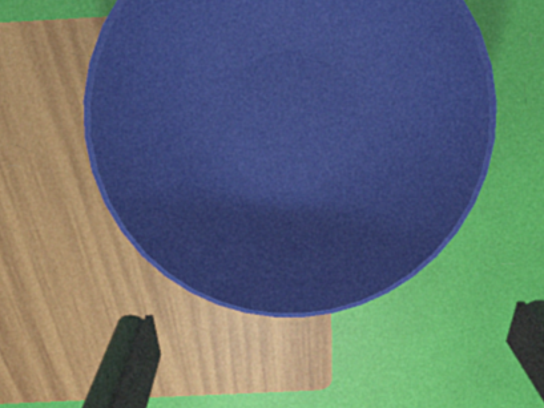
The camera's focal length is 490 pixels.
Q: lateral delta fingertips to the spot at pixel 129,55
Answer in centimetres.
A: 7 centimetres to the left
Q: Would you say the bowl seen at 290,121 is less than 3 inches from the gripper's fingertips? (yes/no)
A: no
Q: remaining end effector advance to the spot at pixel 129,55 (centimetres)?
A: around 16 centimetres
